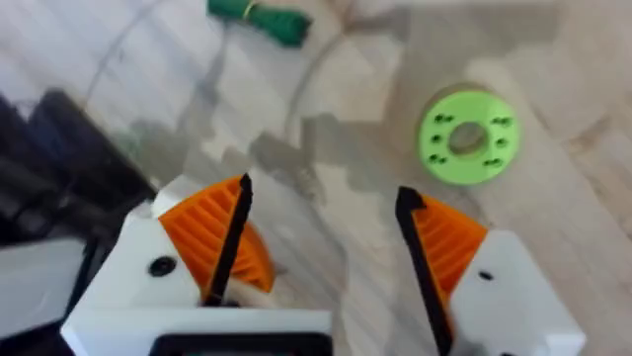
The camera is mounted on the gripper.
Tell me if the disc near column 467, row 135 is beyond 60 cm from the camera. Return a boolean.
false
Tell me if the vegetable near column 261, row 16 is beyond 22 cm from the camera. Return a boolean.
true
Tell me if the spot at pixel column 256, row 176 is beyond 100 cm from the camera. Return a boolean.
false
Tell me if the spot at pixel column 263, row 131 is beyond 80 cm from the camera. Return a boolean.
false
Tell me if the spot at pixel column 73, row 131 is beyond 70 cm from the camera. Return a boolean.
false
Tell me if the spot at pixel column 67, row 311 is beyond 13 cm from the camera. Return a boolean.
true
